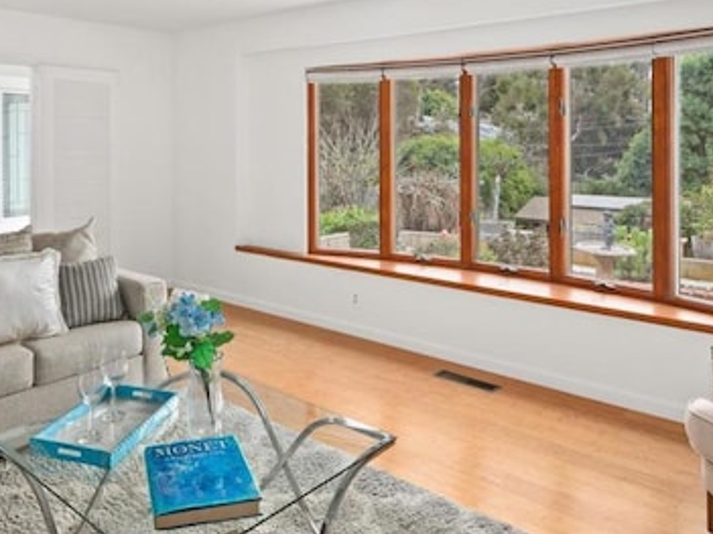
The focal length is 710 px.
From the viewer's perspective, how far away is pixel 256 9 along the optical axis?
529 centimetres

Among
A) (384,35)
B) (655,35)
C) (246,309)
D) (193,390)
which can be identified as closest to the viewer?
(193,390)

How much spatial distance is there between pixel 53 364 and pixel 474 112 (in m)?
3.27

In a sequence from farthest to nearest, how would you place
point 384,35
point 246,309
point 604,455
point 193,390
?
point 246,309 → point 384,35 → point 604,455 → point 193,390

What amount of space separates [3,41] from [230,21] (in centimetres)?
181

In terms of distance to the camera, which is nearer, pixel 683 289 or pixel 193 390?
pixel 193 390

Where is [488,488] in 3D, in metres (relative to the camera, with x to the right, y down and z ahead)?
(0.52, 0.89, 2.92)

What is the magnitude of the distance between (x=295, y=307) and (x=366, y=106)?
1.66 meters

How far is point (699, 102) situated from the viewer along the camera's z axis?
4055 millimetres

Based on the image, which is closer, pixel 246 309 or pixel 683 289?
pixel 683 289

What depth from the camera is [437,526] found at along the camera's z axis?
2548 mm

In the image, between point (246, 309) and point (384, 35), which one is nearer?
point (384, 35)

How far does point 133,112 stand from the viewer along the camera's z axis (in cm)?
605

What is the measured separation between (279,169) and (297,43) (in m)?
1.01

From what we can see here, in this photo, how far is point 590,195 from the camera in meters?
4.57

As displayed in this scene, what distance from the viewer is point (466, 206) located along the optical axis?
5069 millimetres

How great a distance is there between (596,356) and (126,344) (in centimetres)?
255

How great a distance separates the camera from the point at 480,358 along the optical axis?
181 inches

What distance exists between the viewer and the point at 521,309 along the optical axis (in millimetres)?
4394

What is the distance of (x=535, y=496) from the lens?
2.88m

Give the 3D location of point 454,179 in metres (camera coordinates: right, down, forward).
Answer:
(0.67, -0.62, 5.13)

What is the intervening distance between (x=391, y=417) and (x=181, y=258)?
136 inches

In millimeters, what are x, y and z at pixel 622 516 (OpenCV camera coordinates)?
(971, 927, 2764)
